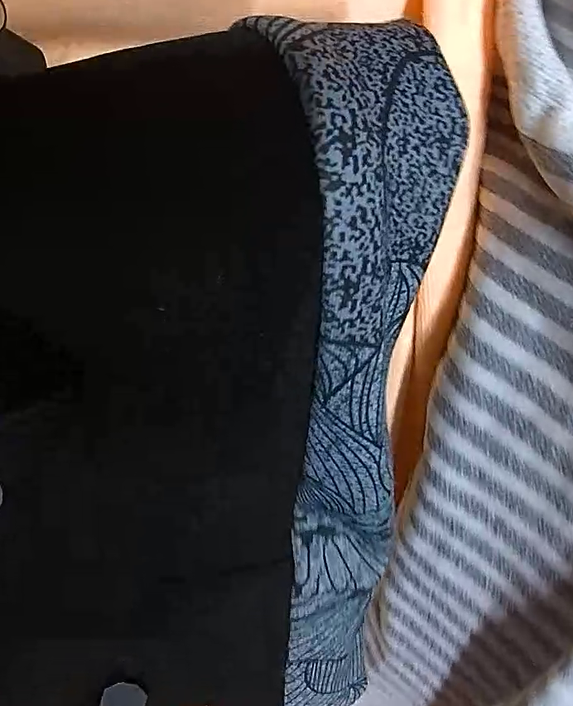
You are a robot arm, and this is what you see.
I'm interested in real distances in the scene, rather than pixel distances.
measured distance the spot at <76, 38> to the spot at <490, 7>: 12.9 cm.
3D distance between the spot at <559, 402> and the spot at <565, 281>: 3.8 cm.
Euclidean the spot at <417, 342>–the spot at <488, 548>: 8.6 cm.
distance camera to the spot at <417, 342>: 19.5 cm.
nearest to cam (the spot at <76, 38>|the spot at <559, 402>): The spot at <76, 38>.
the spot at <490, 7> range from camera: 12.4 cm.
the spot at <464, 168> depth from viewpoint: 15.5 cm.
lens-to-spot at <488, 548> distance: 17.6 cm.
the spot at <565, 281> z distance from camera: 13.9 cm.
